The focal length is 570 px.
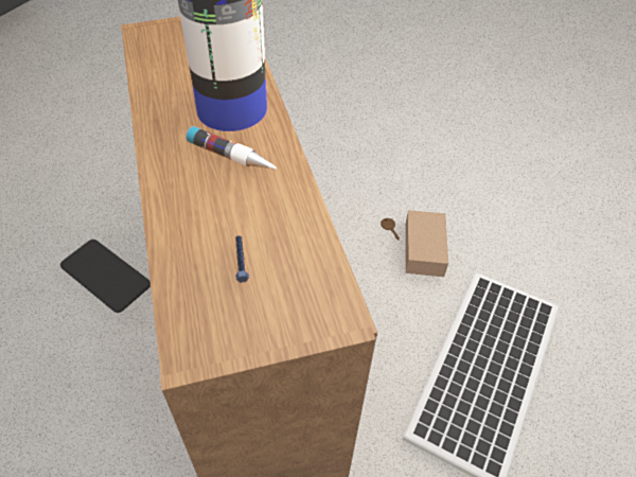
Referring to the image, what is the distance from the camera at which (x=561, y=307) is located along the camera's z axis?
0.91 metres

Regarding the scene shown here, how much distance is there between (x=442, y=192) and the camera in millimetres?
1059

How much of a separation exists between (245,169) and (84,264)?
1.655 feet

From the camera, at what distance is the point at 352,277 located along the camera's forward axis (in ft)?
1.53

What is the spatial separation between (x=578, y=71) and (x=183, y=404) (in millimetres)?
1225

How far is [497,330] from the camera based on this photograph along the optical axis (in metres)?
0.86

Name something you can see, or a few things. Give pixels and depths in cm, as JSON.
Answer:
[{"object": "bolt", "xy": [241, 261], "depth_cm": 46.6}, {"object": "marker", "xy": [226, 148], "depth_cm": 54.2}, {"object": "keyboard", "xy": [483, 381], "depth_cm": 80.7}, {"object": "box", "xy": [426, 244], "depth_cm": 93.2}]

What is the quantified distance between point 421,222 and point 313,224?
1.612ft

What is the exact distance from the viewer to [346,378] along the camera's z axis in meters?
0.47

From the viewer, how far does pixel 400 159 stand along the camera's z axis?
3.651ft

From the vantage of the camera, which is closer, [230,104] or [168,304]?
[168,304]

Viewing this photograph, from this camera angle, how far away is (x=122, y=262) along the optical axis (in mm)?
928

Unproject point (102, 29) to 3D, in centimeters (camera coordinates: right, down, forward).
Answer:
(-54.9, -53.3, 140.0)

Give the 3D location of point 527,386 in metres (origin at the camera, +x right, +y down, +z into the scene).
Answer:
(0.283, 0.200, 0.804)

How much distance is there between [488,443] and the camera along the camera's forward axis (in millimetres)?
753

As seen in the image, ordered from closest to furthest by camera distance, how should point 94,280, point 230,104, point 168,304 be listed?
1. point 168,304
2. point 230,104
3. point 94,280

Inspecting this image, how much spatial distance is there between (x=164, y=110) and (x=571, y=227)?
2.421ft
